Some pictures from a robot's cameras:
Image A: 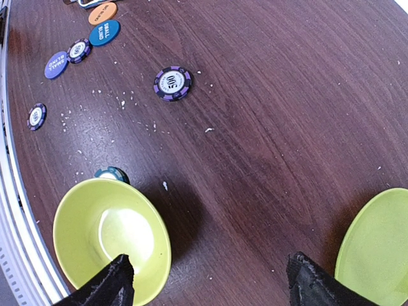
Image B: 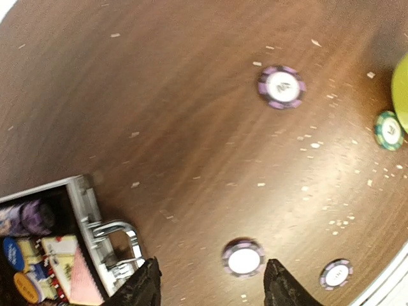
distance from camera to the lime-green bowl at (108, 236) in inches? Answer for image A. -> 7.5
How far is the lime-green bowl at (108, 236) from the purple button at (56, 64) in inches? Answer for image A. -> 9.9
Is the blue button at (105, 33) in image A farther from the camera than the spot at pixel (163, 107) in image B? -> Yep
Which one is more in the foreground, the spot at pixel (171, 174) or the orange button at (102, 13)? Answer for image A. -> spot at pixel (171, 174)
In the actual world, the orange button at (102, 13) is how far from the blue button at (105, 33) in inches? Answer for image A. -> 2.1
